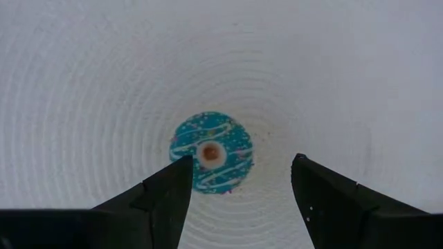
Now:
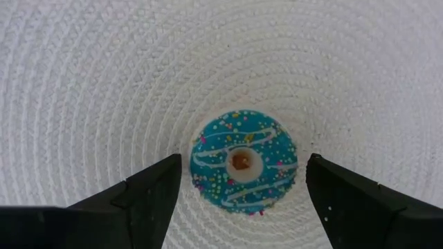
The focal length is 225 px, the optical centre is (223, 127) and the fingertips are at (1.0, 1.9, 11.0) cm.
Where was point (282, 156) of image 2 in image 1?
[238, 144]
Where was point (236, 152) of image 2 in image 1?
[205, 146]
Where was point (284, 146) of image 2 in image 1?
[239, 135]
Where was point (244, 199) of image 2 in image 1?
[214, 181]
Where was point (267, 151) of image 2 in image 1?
[226, 141]
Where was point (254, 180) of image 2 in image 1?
[221, 165]
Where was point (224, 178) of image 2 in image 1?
[196, 166]
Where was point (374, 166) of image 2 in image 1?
[321, 145]
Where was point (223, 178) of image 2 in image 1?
[195, 166]
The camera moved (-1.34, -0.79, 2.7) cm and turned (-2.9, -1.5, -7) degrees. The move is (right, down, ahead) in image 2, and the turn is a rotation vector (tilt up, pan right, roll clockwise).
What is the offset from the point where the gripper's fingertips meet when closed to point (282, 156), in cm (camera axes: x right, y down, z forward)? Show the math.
Same point in image 1: (238, 144)
Lens distortion: small
With the camera's turn undone = (238, 144) rotated by (2.9, 1.5, 7) degrees = (242, 135)
Shift in x = 242 - 282 = -40 px
Pixels from centre = 242 - 223 = 19 px
Depth = (focal length * move right - pixels from centre * move ahead) / shift = (225 * (-1.34) - 19 * 2.7) / (-40) = (-301.5 - 51.3) / (-40) = -352.8 / (-40) = 8.8 cm
Right of the camera = (x - centre x) * depth / focal length = (282 - 223) * 8.8 / 225 = 2.3 cm
Down from the camera = (y - centre y) * depth / focal length = (156 - 127) * 8.8 / 225 = 1.1 cm
Offset = (right, down, depth) - fingertips = (2.3, 1.1, 8.8) - (1.0, 1.9, 11.0) = (1.3, -0.8, -2.2) cm
Would closing now pinch that exact spot? maybe
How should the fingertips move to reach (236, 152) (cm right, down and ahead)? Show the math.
Same point in image 1: (205, 146)
Lens distortion: small
With the camera's turn undone = (205, 146) rotated by (2.9, 1.5, 7) degrees = (209, 133)
Shift in x = 209 - 236 = -27 px
Pixels from centre = 209 - 223 = -14 px
Depth = (focal length * move right - pixels from centre * move ahead) / shift = (225 * (-1.34) - (-14) * 2.7) / (-27) = (-301.5 - (-37.8)) / (-27) = -263.7 / (-27) = 9.8 cm
Right of the camera = (x - centre x) * depth / focal length = (236 - 223) * 9.8 / 225 = 0.6 cm
Down from the camera = (y - centre y) * depth / focal length = (152 - 127) * 9.8 / 225 = 1.1 cm
Offset = (right, down, depth) - fingertips = (0.6, 1.1, 9.8) - (1.0, 1.9, 11.0) = (-0.4, -0.8, -1.2) cm
Would closing now pinch that exact spot? maybe
